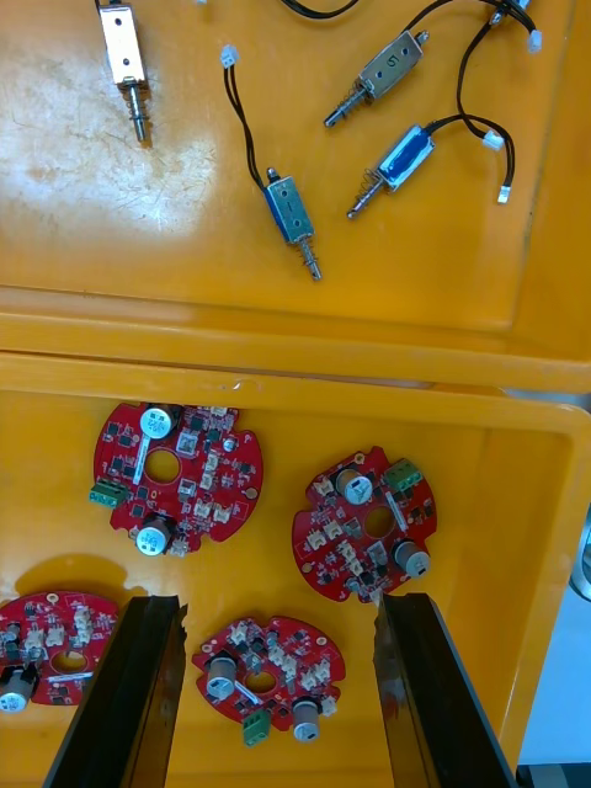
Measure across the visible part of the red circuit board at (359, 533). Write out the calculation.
Physical size ≈ 7.5 cm
Opposite edges: (328, 596), (386, 481)
Size in the image = √((386 − 328)² + (596 − 481)²) = 129 px
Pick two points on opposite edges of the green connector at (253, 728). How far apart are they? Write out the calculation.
Physical size ≈ 1.6 cm
Opposite edges: (243, 728), (269, 728)
Size in the image = 269 − 243 = 26 px
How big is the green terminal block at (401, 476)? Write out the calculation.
Physical size ≈ 1.8 cm
Opposite edges: (390, 488), (413, 465)
Size in the image = √((413 − 390)² + (488 − 465)²) = 33 px
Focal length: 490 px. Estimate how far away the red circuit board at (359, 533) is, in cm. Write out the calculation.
Distance = focal length × physical size / size in the image = 490 × 7.5 / 129 = 28.5 cm
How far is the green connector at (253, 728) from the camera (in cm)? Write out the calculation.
Distance = focal length × physical size / size in the image = 490 × 1.6 / 26 = 30.2 cm
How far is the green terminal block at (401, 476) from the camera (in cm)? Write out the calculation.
Distance = focal length × physical size / size in the image = 490 × 1.8 / 33 = 26.7 cm
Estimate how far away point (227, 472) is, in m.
0.259
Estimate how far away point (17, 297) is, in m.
0.218
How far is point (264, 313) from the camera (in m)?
0.252
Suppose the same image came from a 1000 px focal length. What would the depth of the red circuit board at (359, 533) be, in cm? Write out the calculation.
Distance = focal length × physical size / size in the image = 1000 × 7.5 / 129 = 58.1 cm
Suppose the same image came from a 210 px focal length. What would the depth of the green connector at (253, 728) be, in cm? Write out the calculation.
Distance = focal length × physical size / size in the image = 210 × 1.6 / 26 = 12.9 cm
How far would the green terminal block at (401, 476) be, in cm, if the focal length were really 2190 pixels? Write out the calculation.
Distance = focal length × physical size / size in the image = 2190 × 1.8 / 33 = 119.5 cm
